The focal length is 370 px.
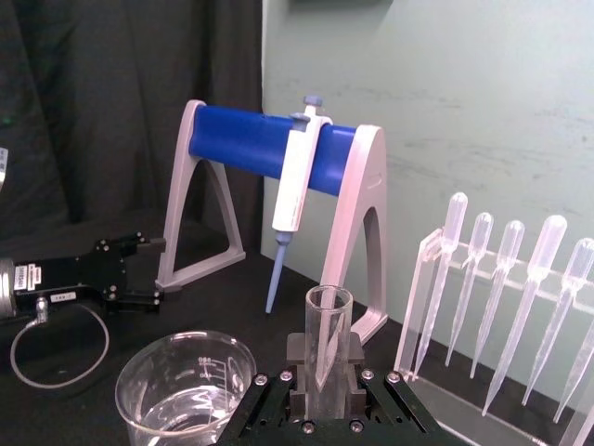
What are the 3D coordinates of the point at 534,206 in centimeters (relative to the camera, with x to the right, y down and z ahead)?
(41.3, -2.9, 63.0)

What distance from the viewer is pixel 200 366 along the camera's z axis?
0.311m

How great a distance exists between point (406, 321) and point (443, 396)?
4.01 inches

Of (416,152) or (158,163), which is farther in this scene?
(158,163)

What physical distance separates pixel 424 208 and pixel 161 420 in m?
0.635

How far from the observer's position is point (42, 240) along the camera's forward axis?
702mm

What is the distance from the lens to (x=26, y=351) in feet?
1.409

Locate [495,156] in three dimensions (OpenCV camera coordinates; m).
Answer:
(0.355, -0.119, 0.647)

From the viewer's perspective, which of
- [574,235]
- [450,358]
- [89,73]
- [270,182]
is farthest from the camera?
[270,182]

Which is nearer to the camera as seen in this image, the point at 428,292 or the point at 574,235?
the point at 428,292

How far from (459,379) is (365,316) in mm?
146

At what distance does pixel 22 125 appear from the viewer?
2.140 ft

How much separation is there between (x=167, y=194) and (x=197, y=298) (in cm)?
43.9

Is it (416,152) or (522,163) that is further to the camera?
(416,152)

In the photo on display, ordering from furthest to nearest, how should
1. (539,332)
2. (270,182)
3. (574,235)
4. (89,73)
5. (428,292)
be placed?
(270,182) > (89,73) > (539,332) > (574,235) > (428,292)

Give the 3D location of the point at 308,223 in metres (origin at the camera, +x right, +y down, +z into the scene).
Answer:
(0.034, 0.000, 1.010)

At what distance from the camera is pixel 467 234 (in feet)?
2.372

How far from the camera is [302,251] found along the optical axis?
1.065 meters

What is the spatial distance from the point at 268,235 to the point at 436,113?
617 millimetres

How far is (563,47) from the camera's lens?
543 mm

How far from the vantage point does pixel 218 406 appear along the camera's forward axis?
0.321 m

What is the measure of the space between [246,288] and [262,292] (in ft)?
0.088

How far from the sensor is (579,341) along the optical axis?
0.630 meters
